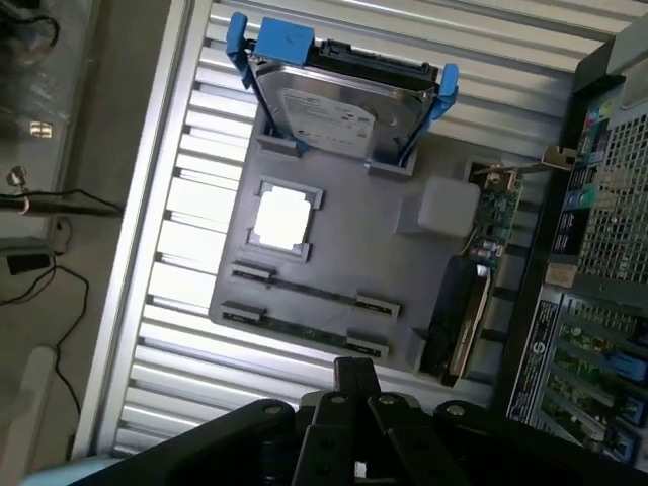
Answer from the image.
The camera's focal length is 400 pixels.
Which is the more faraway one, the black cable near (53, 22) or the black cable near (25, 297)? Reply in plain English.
In terms of distance to the camera, between the black cable near (53, 22) and the black cable near (25, 297) the larger belongs to the black cable near (25, 297).

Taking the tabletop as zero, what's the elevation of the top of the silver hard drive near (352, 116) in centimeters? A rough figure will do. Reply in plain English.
The top of the silver hard drive near (352, 116) is 15 cm above the tabletop.

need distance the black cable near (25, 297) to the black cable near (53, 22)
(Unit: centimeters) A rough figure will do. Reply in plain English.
The black cable near (53, 22) lies at a distance from the black cable near (25, 297) of about 81 cm.

